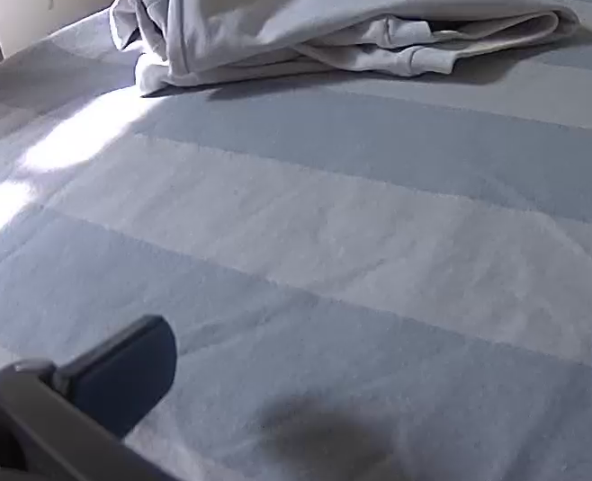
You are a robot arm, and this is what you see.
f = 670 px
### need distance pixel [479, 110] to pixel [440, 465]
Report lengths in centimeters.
17 centimeters.

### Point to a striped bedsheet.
[468, 196]

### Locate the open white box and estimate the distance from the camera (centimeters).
Not in the image.

